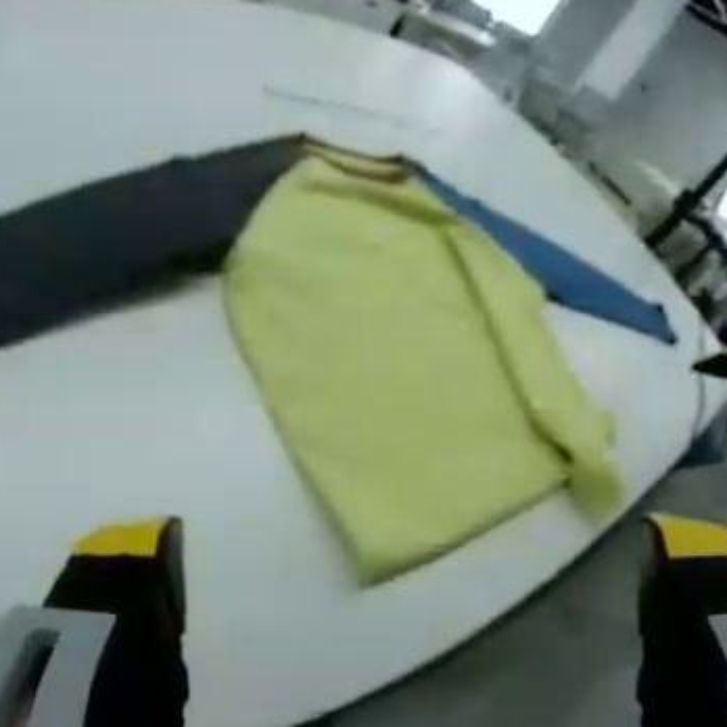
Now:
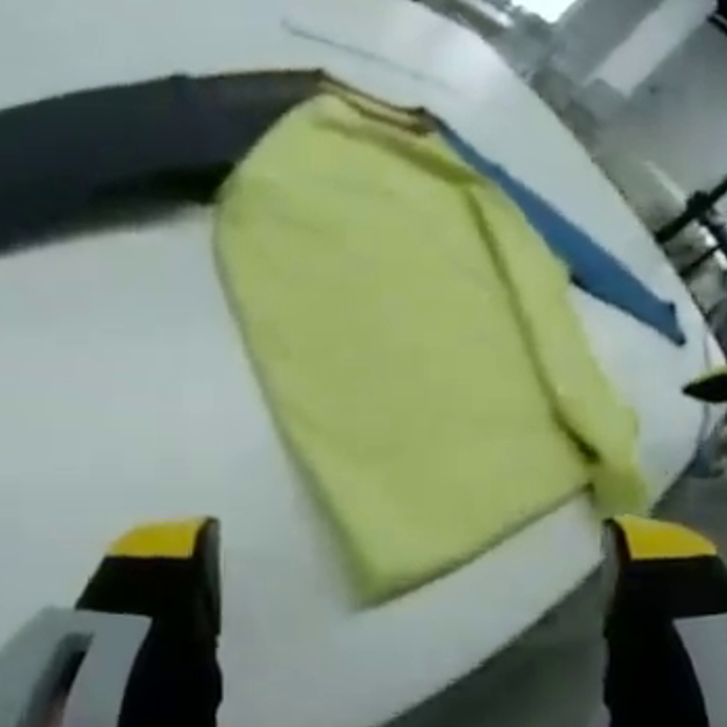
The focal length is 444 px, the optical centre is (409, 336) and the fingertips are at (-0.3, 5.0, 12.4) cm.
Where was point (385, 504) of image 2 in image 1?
[377, 505]
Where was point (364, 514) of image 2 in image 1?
[359, 513]
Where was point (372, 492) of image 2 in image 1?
[366, 496]
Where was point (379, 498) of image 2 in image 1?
[372, 500]
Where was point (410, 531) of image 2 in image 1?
[402, 524]
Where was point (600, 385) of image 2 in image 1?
[577, 394]
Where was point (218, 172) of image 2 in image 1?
[221, 246]
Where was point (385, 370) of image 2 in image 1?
[374, 400]
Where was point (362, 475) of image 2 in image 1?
[357, 483]
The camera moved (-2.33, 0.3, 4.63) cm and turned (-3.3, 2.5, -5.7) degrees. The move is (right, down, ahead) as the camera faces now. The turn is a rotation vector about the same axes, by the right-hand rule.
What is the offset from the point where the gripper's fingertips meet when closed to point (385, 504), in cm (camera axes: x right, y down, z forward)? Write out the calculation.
Match in image 1: (377, 505)
Lens distortion: small
Without the rotation = (377, 505) rotated by (3.3, -2.5, 5.7) degrees = (343, 472)
Shift in x = 343 − 385 = -42 px
Pixels from centre = 343 − 409 = -66 px
Depth = (focal length × move right − pixels from centre × move ahead) / shift = (444 × (-2.33) − (-66) × 4.63) / (-42) = (-1034.52 − (-305.58)) / (-42) = -728.94 / (-42) = 17.4 cm
Right of the camera ≈ -1.0 cm
Down from the camera ≈ 7.0 cm
Offset = (right, down, depth) − fingertips = (-1.0, 7.0, 17.4) − (-0.3, 5.0, 12.4) = (-0.7, 2.0, 5.0) cm
Between the fingers? no
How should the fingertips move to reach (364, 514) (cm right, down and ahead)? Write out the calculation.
Match in image 1: (359, 513)
Lens distortion: too large to triangulate
Estimated depth ≈ 16.2 cm
Right of the camera ≈ -1.7 cm
Down from the camera ≈ 6.9 cm
Offset = (right, down, depth) − fingertips = (-1.7, 6.9, 16.2) − (-0.3, 5.0, 12.4) = (-1.4, 1.9, 3.8) cm
Between the fingers? no
